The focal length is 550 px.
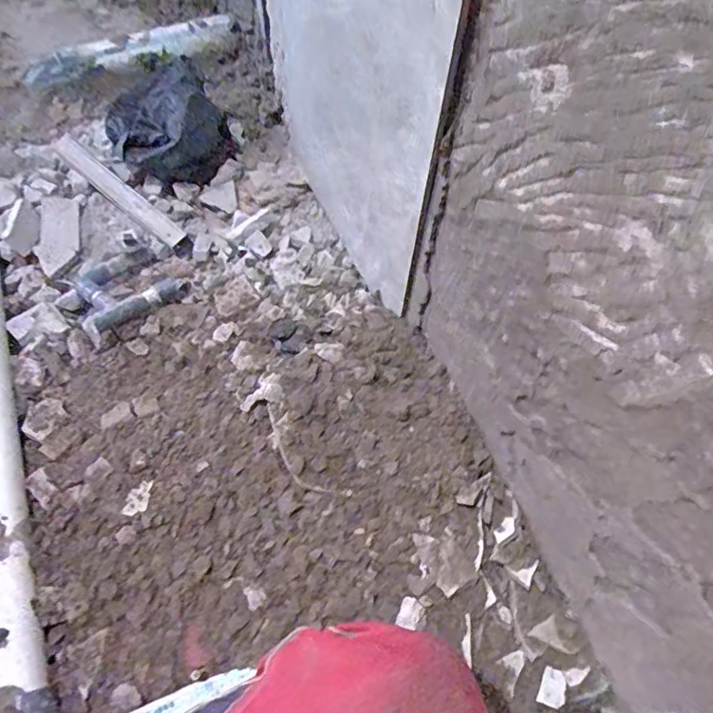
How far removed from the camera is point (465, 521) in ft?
2.197

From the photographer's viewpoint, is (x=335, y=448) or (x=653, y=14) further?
(x=335, y=448)

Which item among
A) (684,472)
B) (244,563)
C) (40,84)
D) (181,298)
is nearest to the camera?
(684,472)

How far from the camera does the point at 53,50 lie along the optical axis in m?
1.229

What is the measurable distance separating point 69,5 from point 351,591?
4.834ft

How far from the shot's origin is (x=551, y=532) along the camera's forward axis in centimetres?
61.7

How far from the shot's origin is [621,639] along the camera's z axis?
55.9cm

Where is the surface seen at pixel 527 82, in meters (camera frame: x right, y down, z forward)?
(0.131, -0.211, 0.423)

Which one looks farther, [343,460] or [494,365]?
[343,460]

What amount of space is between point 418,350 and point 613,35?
1.509ft

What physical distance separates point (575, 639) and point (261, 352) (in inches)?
21.26

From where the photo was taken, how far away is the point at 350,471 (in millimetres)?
702

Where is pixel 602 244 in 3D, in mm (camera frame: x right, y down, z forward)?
(181, -83, 406)

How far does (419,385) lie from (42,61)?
115.1 cm

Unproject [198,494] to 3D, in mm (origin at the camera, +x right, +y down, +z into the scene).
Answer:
(-206, 179, 723)

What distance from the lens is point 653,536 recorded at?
0.457 meters

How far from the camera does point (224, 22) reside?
120.4 centimetres

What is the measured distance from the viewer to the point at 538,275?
486mm

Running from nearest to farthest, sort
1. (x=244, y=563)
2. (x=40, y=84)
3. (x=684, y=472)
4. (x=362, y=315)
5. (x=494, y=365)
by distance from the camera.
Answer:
1. (x=684, y=472)
2. (x=494, y=365)
3. (x=244, y=563)
4. (x=362, y=315)
5. (x=40, y=84)

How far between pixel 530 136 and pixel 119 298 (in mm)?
692

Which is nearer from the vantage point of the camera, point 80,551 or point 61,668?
point 61,668

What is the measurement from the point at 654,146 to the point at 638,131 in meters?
0.015

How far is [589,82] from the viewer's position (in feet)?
1.198
